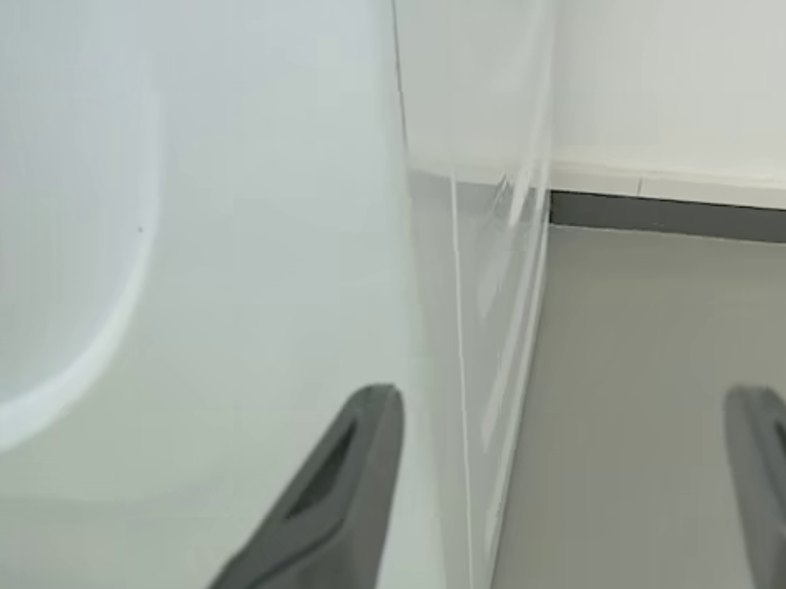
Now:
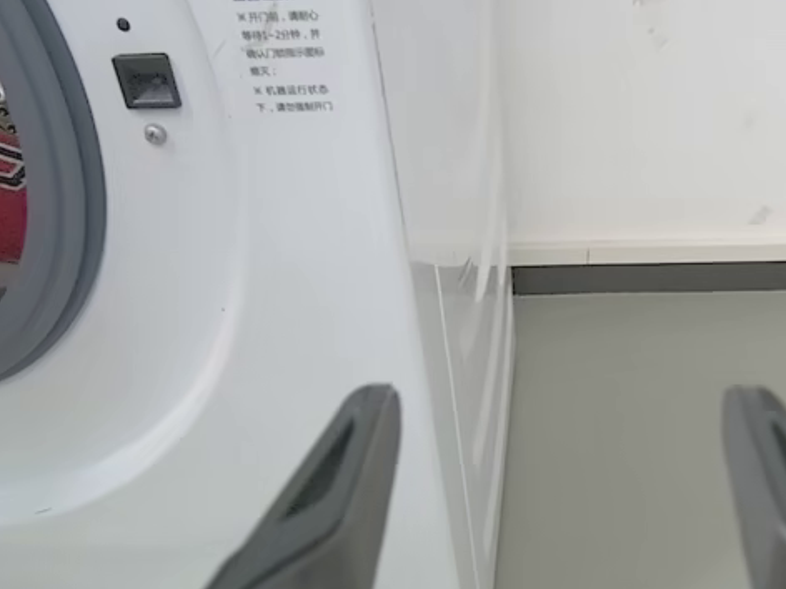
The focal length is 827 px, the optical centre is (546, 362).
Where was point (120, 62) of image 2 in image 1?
out of view
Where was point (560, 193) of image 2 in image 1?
[615, 109]
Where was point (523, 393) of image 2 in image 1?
[549, 339]
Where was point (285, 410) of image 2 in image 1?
[223, 374]
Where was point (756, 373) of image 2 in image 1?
out of view
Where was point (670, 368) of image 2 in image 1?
[720, 328]
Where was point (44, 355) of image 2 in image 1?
out of view
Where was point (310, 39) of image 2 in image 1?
out of view
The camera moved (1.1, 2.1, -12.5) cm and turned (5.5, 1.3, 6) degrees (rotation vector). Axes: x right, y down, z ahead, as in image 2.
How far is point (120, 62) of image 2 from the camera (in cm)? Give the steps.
Match in image 1: out of view, so can't triangulate
Estimated depth ≈ 33.2 cm
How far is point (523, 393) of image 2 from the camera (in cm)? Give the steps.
Match in image 1: (549, 339)
Lens distortion: small
Corrected for the turn = (549, 339) rotated by (-5.5, -1.3, -6) degrees = (532, 419)
Parallax in y = 419 − 393 = 26 px
Pixels from centre = 419 − 362 = 57 px
Depth = (focal length × move down − pixels from centre × move ahead) / parallax = (827 × 2.1 − 57 × (-12.5)) / 26 = (1736.7 − (-712.5)) / 26 = 2449.2 / 26 = 94.2 cm
